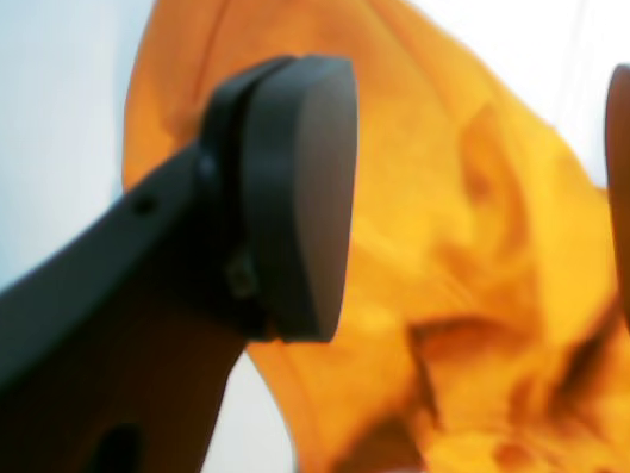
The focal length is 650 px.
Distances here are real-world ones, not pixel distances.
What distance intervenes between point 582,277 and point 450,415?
0.061 metres

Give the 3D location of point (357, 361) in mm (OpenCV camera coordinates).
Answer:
(14, 38, 206)

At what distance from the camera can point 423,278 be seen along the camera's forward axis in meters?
0.198

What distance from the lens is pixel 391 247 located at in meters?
0.195

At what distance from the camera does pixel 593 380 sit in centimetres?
20.5

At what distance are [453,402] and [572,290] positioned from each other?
0.052 metres

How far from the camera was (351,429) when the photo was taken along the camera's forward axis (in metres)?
0.213

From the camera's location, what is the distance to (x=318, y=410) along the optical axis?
0.697ft

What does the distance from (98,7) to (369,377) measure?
12.9 centimetres

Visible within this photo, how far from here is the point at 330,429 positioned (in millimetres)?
214

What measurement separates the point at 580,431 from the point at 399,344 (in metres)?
0.069

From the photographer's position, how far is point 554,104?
185 mm

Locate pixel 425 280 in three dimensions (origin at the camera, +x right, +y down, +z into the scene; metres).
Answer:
(0.034, 0.013, 0.197)

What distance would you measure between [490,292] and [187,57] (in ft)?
0.360

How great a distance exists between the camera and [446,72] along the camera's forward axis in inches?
7.14

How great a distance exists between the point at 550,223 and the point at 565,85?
0.043 meters

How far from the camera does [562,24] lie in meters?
0.179

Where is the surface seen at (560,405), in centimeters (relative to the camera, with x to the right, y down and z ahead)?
(8.0, 5.6, 20.8)
